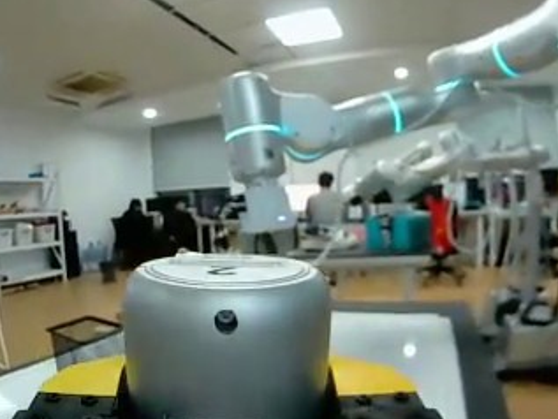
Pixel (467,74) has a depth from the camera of 693 mm.
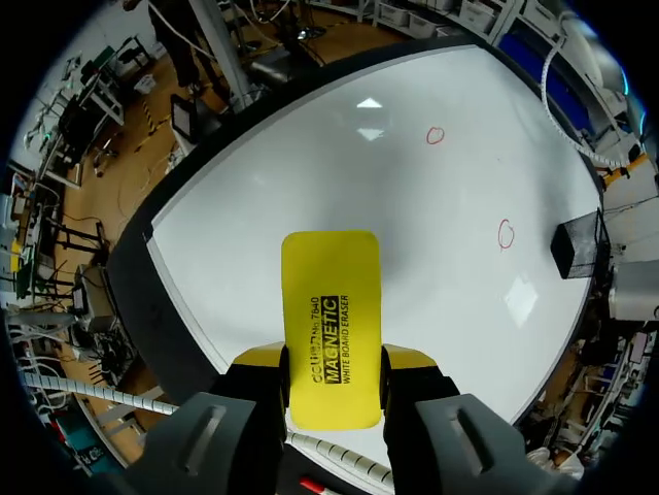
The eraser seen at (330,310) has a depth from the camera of 92 mm.
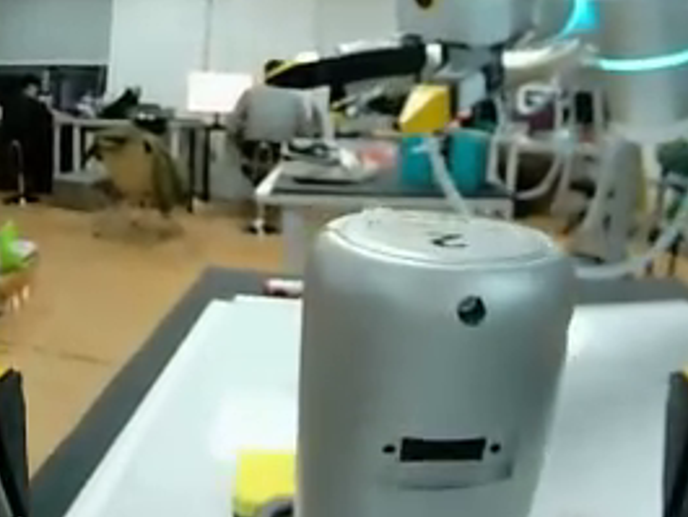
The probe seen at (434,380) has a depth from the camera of 79 mm.
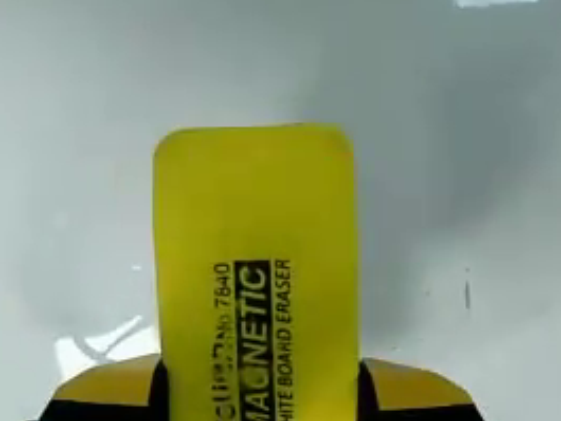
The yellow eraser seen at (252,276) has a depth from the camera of 96 mm.
